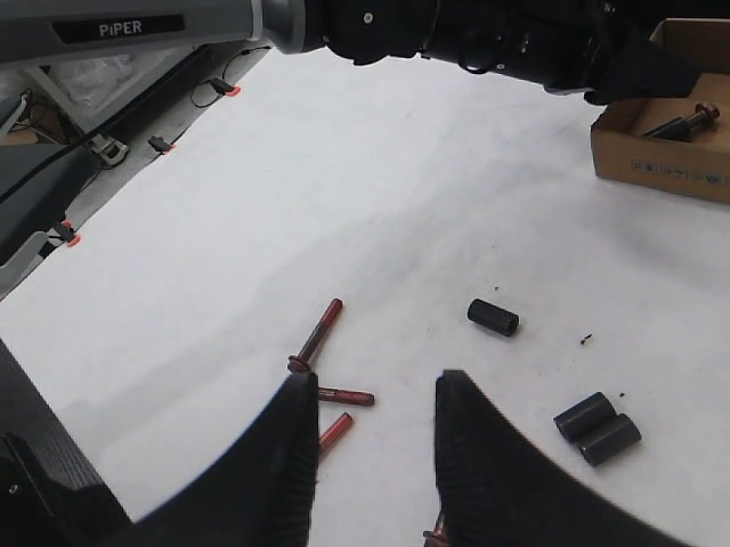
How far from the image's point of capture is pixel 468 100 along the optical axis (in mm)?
596

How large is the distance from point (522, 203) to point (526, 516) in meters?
0.438

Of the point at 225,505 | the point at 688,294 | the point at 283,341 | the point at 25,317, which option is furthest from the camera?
the point at 25,317

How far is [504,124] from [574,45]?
197mm

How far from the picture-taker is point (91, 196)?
83.63 inches

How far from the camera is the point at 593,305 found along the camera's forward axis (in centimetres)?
40.3

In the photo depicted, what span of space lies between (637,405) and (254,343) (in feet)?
1.006

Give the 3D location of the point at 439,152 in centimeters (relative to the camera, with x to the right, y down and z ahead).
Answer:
(6.9, -9.6, 56.4)

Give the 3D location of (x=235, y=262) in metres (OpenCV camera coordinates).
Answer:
(-0.140, 0.016, 0.574)

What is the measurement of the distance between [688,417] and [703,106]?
0.842 ft

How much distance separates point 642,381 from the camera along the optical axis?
1.180ft

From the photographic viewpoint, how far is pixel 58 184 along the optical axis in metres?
1.497

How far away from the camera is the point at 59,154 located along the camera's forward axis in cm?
154.7

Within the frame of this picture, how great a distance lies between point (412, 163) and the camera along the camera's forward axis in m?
0.568

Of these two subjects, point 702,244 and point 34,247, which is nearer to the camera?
point 702,244

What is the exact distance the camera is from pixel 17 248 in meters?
1.432

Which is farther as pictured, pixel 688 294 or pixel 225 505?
pixel 688 294

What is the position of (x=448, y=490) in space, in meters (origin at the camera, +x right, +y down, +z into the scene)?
(0.014, 0.043, 0.099)

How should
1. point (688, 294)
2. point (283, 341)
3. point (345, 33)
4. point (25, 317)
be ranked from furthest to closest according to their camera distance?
1. point (25, 317)
2. point (283, 341)
3. point (688, 294)
4. point (345, 33)

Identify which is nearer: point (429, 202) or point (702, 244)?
point (702, 244)

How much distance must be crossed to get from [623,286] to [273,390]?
0.282 metres

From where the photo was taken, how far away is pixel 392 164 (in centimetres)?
57.8

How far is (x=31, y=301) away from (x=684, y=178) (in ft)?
2.261
